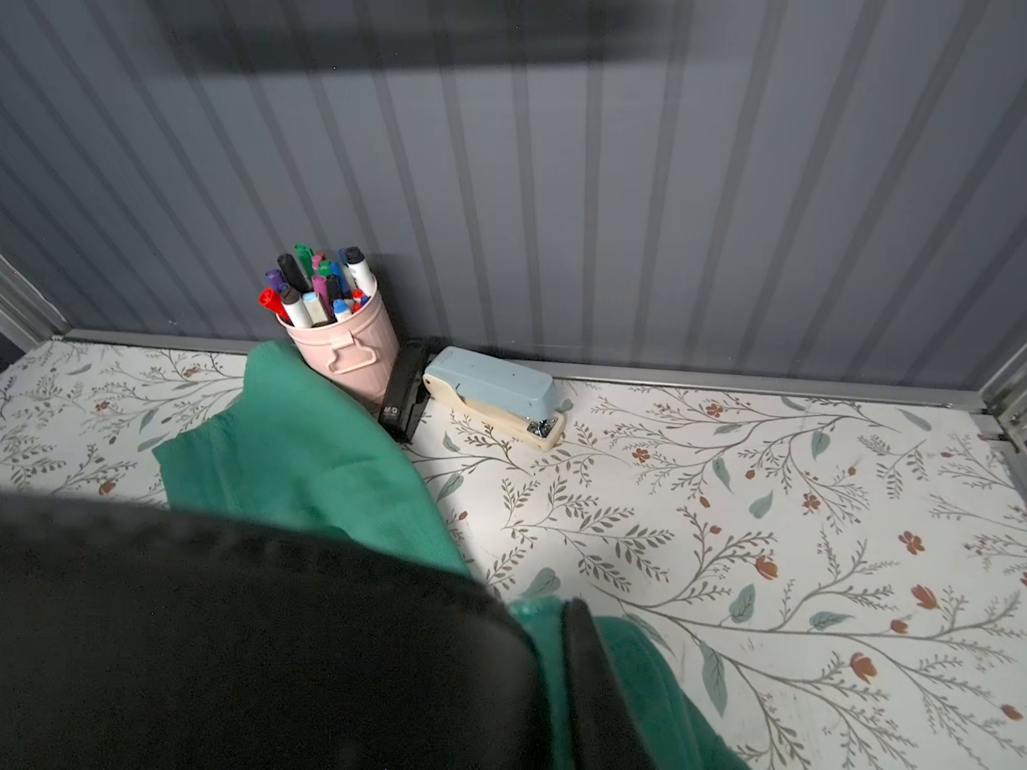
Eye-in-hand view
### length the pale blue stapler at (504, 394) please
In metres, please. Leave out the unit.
0.147

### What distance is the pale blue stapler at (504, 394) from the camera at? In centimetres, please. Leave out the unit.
39.8

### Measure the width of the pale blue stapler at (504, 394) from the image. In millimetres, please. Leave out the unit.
67

